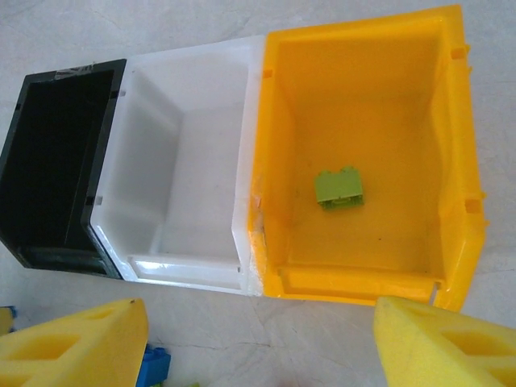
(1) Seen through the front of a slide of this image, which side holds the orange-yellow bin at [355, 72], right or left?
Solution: right
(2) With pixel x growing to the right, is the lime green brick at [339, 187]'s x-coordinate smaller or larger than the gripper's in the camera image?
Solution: larger
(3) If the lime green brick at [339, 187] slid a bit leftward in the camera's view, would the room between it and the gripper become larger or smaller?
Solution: smaller
